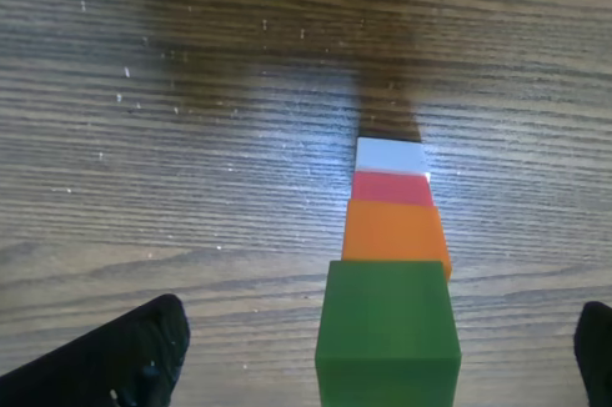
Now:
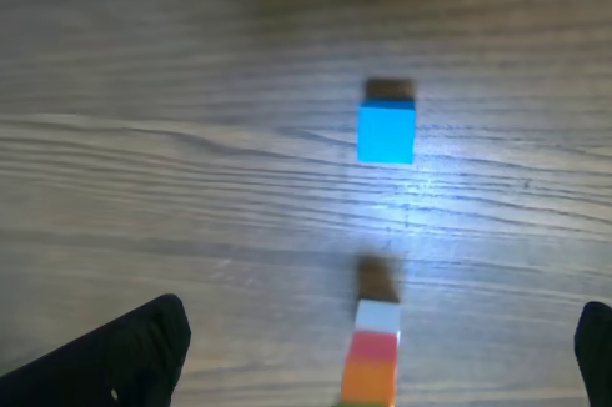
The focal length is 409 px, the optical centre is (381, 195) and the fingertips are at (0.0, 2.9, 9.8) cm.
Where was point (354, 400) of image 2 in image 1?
[367, 260]
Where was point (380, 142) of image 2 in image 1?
out of view
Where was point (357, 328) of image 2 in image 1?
[360, 169]
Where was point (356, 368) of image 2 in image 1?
[365, 218]
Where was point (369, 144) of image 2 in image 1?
out of view
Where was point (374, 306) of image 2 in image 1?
[381, 144]
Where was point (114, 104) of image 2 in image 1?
out of view
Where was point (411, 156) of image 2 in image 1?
out of view
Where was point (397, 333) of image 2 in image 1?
[427, 174]
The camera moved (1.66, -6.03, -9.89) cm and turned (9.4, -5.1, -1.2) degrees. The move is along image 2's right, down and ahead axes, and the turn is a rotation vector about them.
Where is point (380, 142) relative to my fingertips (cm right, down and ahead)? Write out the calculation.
In image 1: out of view, so can't triangulate
Depth by eye ~ 20.0 cm
Right of the camera = (x - centre x) * depth / focal length = (380 - 381) * 20.0 / 409 = 0.0 cm
Down from the camera = (y - centre y) * depth / focal length = (142 - 195) * 20.0 / 409 = -2.6 cm
From the fingertips = (right, down, depth) - fingertips = (0.0, -2.6, 20.0) - (0.0, 2.9, 9.8) = (0.0, -5.5, 10.2) cm
If I closed now, would that point be between the fingertips? no
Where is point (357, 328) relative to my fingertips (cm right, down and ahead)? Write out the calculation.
In image 1: (360, 169)
Lens distortion: small
With the camera's turn undone = (360, 169) rotated by (-9.4, 5.1, 1.2) degrees = (396, 236)
Disparity in y = 236 - 328 = -92 px
Pixels from centre = 236 - 195 = 41 px
Depth = (focal length * move down - pixels from centre * move ahead) / disparity = (409 * (-6.03) - 41 * (-9.89)) / (-92) = (-2466.27 - (-405.49)) / (-92) = -2060.78 / (-92) = 22.4 cm
Right of the camera = (x - centre x) * depth / focal length = (357 - 381) * 22.4 / 409 = -1.3 cm
Down from the camera = (y - centre y) * depth / focal length = (328 - 195) * 22.4 / 409 = 7.3 cm
From the fingertips = (right, down, depth) - fingertips = (-1.3, 7.3, 22.4) - (0.0, 2.9, 9.8) = (-1.3, 4.4, 12.6) cm
If I closed now, would that point be between the fingertips? no
